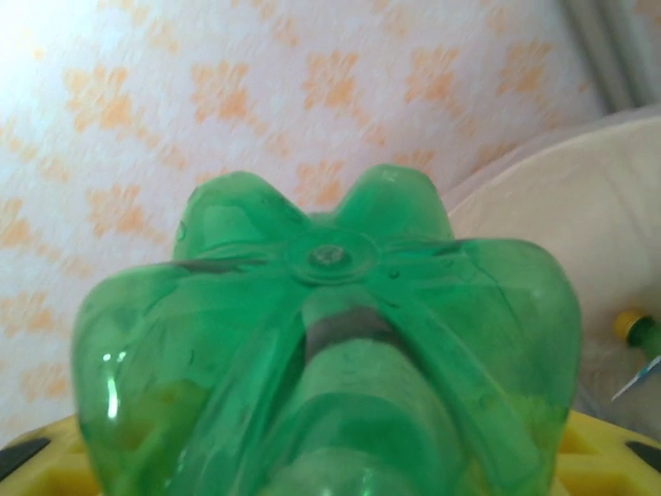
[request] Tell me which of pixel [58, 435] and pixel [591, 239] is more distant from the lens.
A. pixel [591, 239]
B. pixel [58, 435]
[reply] A. pixel [591, 239]
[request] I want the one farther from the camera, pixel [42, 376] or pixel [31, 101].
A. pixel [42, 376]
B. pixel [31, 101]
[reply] A. pixel [42, 376]
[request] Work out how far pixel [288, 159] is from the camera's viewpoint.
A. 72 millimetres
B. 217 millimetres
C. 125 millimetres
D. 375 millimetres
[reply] D. 375 millimetres
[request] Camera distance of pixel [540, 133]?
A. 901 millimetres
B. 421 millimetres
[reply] B. 421 millimetres
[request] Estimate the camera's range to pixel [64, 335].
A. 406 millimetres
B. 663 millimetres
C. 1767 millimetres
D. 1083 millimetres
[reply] A. 406 millimetres
